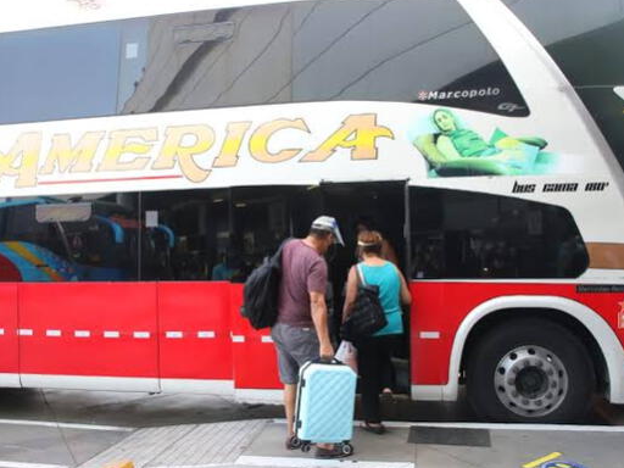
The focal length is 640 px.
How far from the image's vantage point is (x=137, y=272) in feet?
20.8

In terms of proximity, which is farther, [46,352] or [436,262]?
[46,352]

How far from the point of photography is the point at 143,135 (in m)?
6.23

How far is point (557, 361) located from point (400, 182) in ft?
6.83

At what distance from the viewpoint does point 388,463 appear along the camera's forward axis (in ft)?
15.4

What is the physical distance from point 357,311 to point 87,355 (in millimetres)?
3016

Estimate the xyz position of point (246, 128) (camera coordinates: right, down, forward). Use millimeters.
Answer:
(-608, -986, 5969)

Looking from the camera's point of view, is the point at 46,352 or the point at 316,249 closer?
the point at 316,249

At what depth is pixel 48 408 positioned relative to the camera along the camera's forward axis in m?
7.48

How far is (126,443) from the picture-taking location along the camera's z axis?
5671mm

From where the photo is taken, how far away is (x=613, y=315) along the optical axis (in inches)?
210

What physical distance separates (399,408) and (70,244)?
12.6ft

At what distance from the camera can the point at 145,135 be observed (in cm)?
623

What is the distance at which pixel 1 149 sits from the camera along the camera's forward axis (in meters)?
6.67

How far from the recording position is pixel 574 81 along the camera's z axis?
17.7ft

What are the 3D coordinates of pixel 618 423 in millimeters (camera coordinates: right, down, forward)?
(2995, 1852, 6131)

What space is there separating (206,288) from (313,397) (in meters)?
1.95

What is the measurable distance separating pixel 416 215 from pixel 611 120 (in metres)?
1.83

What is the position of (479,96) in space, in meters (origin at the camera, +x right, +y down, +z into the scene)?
(1.47, -1.20, 5.54)

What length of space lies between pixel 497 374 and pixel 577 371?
666 millimetres

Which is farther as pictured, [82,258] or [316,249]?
[82,258]
